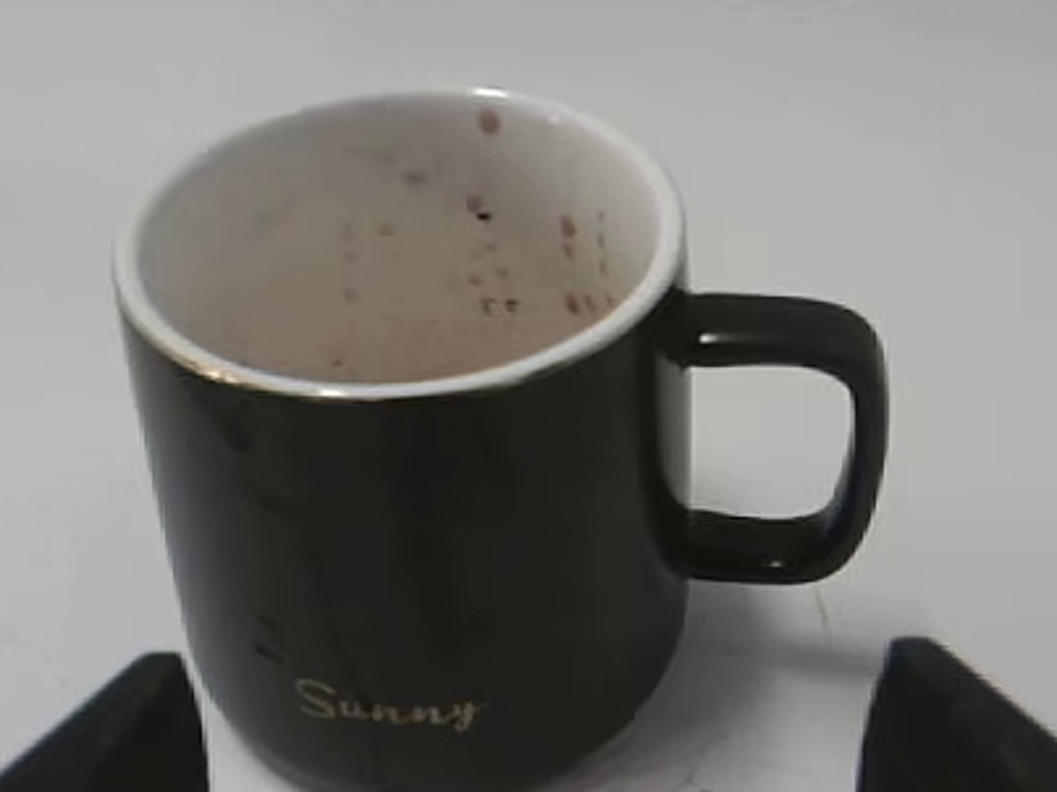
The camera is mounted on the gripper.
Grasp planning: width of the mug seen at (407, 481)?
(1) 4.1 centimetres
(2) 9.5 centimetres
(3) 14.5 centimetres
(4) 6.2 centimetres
(2) 9.5 centimetres
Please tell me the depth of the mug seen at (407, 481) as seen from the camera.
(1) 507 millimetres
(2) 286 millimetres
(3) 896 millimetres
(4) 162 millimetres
(4) 162 millimetres
